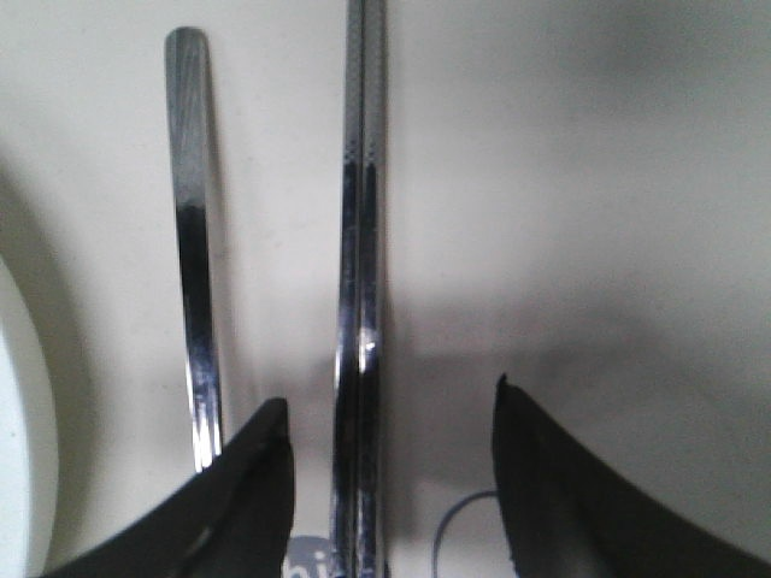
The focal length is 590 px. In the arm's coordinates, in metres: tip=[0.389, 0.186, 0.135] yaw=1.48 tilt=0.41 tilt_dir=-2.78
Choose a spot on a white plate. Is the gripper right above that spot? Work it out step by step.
White plate: pixel (28, 422)
Spot straight below the gripper: (410, 417)
Error right in the image ≈ -0.079 m
Error up in the image ≈ 0.002 m
Image right, in the arm's axes = (cos(yaw), sin(yaw)) = (cos(1.48), sin(1.48)) = (0.091, 0.996)
Image up, in the arm's axes = (-sin(yaw), cos(yaw)) = (-0.996, 0.091)
Move = error right × image right + error up × image up = -0.079 × (0.091, 0.996) + 0.002 × (-0.996, 0.091) = (-0.009, -0.079) m
New position = tip + move = (0.389, 0.186) + (-0.009, -0.079) = (0.380, 0.107) m
Length of the move = √((-0.009)² + (-0.079)²) = 0.080 m
Lined up (within 0.02 m)? 0.080 ≥ 0.02, so no
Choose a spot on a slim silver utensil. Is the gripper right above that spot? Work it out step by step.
Slim silver utensil: pixel (188, 99)
Spot straight below the gripper: (410, 417)
Error right in the image ≈ -0.049 m
Error up in the image ≈ 0.073 m
Image right, in the arm's axes = (cos(yaw), sin(yaw)) = (cos(1.48), sin(1.48)) = (0.091, 0.996)
Image up, in the arm's axes = (-sin(yaw), cos(yaw)) = (-0.996, 0.091)
Move = error right × image right + error up × image up = -0.049 × (0.091, 0.996) + 0.073 × (-0.996, 0.091) = (-0.077, -0.042) m
New position = tip + move = (0.389, 0.186) + (-0.077, -0.042) = (0.312, 0.144) m
Length of the move = √((-0.077)² + (-0.042)²) = 0.088 m
Lined up (within 0.02 m)? 0.088 ≥ 0.02, so no
